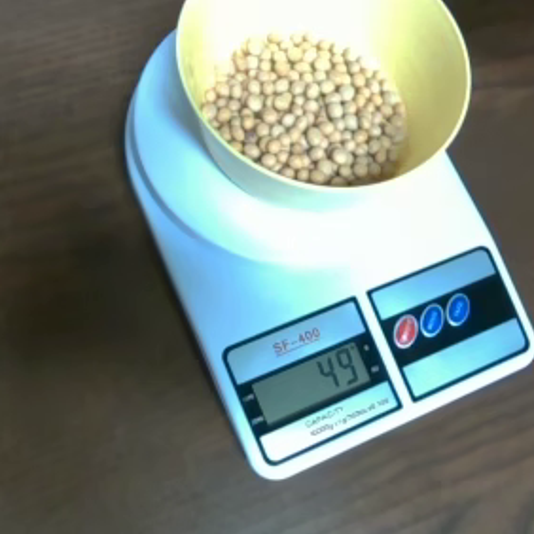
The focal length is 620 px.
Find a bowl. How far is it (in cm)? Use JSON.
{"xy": [400, 31], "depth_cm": 27.3}
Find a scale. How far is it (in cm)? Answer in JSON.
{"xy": [355, 307], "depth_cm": 28.1}
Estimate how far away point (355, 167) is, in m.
0.263
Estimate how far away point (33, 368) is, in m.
0.277
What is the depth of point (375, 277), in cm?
28.5
